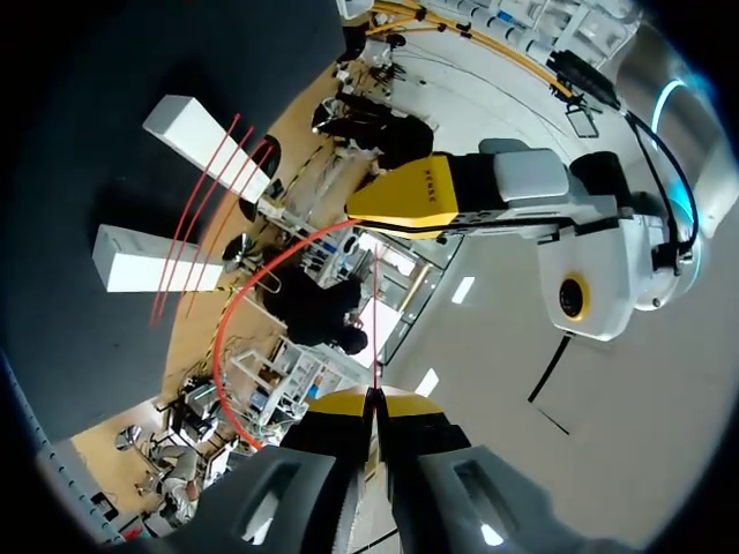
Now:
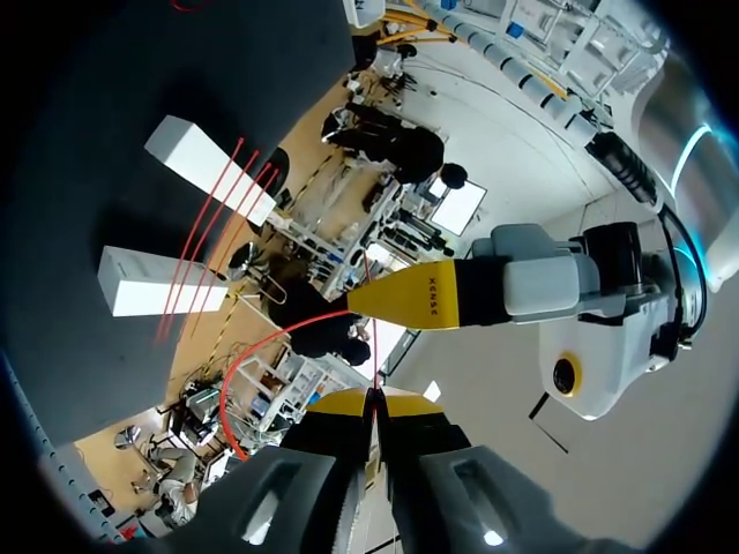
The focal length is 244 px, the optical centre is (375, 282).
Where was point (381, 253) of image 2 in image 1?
[374, 243]
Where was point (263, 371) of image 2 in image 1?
[261, 364]
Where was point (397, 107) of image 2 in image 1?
[387, 97]
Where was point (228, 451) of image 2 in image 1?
[228, 446]
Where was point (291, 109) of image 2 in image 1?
[284, 91]
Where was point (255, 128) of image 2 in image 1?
[250, 110]
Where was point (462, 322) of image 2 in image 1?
[460, 208]
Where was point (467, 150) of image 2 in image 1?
[456, 138]
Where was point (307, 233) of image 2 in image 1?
[300, 223]
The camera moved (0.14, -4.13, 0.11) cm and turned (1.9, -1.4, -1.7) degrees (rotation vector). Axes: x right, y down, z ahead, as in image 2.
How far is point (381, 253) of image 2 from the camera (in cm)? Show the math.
Match in image 1: (374, 243)
Lens distortion: small
Corrected for the turn = (374, 243) rotated by (-1.9, 1.4, 1.7) degrees = (381, 251)
Disparity in y = 251 - 253 = -2 px, too small to triangulate
Estimated depth ≈ 635.9 cm
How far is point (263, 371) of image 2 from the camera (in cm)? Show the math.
Match in image 1: (261, 364)
Lens distortion: too large to triangulate
Estimated depth ≈ 403.7 cm
